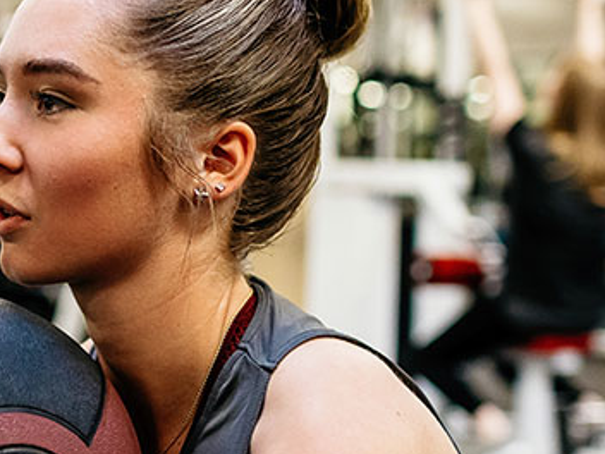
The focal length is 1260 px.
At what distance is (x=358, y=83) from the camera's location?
4.10 m

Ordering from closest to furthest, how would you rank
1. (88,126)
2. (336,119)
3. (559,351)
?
(88,126) → (559,351) → (336,119)

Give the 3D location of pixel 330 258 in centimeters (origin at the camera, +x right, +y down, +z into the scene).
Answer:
(9, 11, 431)

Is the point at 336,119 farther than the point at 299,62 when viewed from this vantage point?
Yes

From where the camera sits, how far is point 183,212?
87 cm

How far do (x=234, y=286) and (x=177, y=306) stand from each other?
0.18 feet

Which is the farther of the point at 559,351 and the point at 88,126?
the point at 559,351

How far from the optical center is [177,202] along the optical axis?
2.84 feet

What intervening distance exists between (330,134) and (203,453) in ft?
12.6

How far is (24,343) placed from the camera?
2.82 feet

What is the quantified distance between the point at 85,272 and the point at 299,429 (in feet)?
0.68

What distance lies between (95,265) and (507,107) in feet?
8.65

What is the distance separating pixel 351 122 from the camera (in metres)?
5.47

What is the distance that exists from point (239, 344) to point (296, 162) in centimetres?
15

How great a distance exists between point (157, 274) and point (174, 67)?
0.48 feet

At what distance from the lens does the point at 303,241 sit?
478 cm

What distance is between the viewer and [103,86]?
82 cm

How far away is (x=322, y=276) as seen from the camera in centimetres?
432

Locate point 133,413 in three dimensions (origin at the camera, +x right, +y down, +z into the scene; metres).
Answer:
(-0.13, 0.14, 0.95)

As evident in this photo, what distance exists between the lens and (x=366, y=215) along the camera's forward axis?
4.21m

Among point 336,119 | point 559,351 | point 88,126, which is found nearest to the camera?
point 88,126

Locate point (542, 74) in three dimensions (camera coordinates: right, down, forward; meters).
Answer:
(2.35, -1.50, 13.13)
